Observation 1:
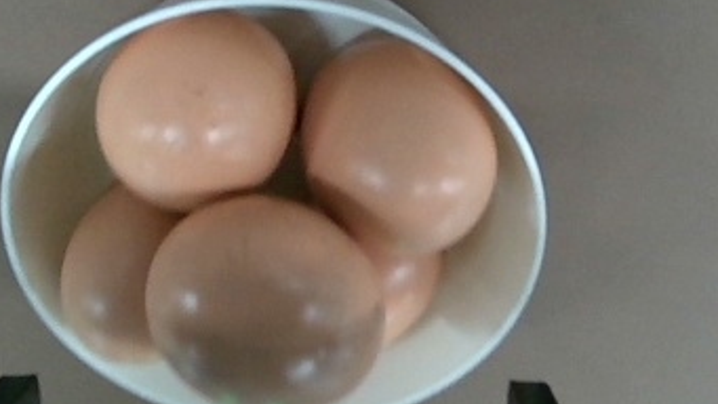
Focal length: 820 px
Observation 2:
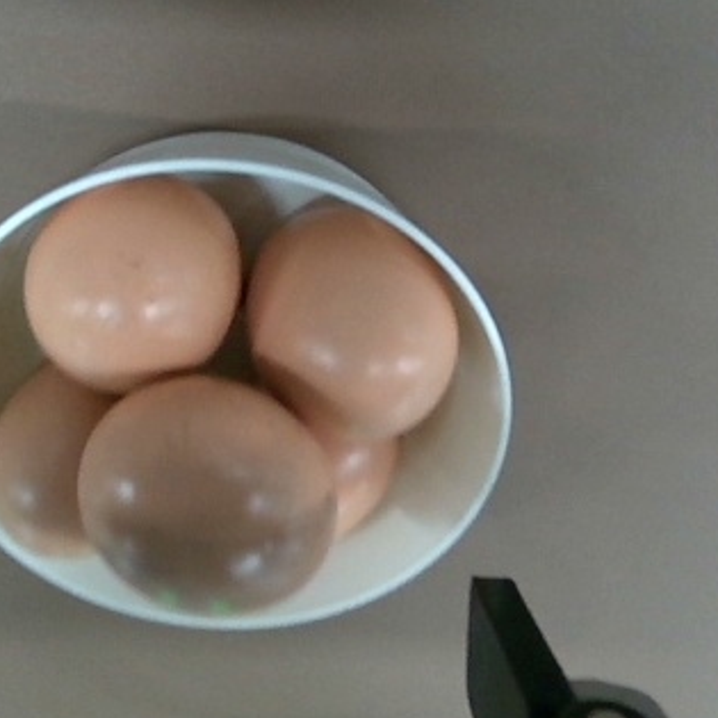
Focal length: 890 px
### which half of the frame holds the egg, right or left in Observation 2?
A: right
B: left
B

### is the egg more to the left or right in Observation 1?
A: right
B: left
B

